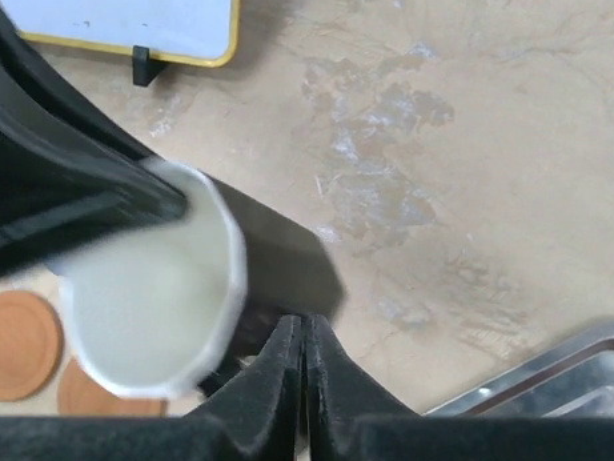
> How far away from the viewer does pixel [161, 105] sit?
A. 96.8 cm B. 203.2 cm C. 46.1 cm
C.
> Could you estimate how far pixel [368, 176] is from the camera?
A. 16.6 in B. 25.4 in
A.
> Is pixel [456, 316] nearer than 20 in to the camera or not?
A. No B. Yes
B.
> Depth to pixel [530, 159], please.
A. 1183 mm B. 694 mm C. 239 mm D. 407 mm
D.
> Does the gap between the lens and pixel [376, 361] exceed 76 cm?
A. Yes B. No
B.
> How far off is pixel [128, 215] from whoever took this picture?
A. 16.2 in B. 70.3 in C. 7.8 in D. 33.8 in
C.
